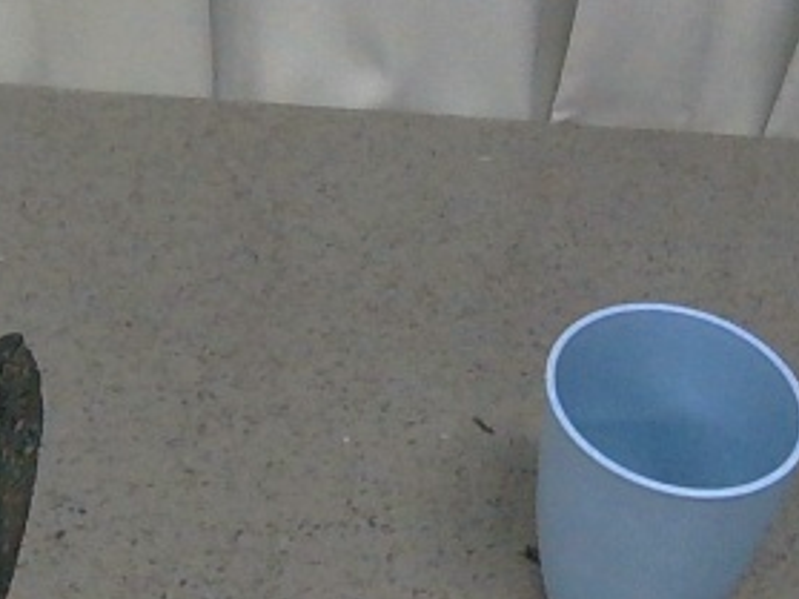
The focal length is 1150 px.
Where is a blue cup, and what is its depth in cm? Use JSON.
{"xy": [674, 445], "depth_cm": 40.0}
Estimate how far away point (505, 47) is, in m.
0.640
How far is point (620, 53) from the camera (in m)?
0.636
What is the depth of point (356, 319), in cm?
51.8
